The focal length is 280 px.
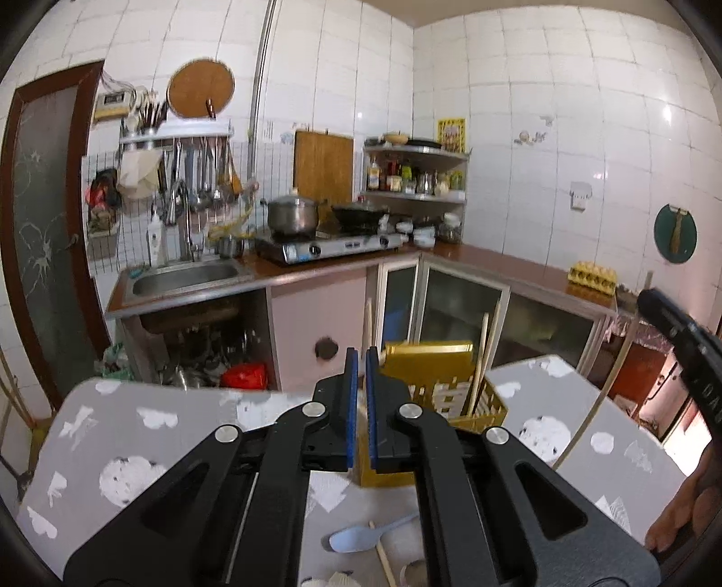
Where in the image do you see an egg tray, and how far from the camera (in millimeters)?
(591,273), 1078 millimeters

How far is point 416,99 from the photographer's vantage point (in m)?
1.93

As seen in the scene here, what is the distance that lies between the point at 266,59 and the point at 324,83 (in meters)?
0.43

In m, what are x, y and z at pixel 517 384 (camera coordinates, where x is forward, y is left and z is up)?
(0.460, -0.306, -0.190)

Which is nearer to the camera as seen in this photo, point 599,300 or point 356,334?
point 599,300

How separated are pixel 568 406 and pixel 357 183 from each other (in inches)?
70.87

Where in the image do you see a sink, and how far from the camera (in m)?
(185,275), 0.987 m

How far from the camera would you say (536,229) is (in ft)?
4.97

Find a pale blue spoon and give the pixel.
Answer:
(356, 539)

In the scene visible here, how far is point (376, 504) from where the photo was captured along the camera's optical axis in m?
0.26

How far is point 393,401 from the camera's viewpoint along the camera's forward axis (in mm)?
87

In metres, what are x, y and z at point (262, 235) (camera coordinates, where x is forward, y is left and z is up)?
(1.336, 0.499, 0.267)

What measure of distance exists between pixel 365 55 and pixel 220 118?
3.943ft

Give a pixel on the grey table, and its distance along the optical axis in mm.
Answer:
[135, 406], 320 mm

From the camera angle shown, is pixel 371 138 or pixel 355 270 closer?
pixel 355 270

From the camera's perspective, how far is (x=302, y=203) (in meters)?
1.20

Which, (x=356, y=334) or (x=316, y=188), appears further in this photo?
(x=316, y=188)

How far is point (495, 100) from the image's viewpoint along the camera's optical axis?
1.46 m

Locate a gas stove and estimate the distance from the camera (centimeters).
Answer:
(329, 249), 122.4 centimeters

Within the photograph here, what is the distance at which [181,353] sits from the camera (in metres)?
1.21

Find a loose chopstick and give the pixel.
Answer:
[384, 560]

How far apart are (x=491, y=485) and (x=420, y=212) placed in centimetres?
216.5

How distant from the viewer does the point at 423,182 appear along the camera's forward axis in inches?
69.91
